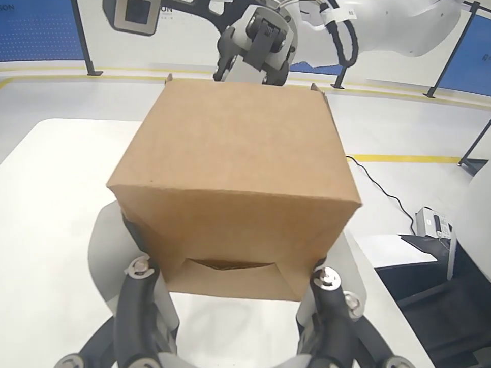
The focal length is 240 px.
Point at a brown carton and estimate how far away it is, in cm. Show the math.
Position in the image: (235, 181)
Opposite edges: (109, 181), (359, 196)
Size in pixels = √((359 - 109)² + (196 - 181)²) = 250 px
True size ≈ 7.9 cm
Distance from the camera = focal length × true size / size in pixels = 240 × 7.9 / 250 = 7.6 cm
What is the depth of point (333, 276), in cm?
9.0
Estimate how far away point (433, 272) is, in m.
0.67
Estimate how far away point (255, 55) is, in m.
0.14
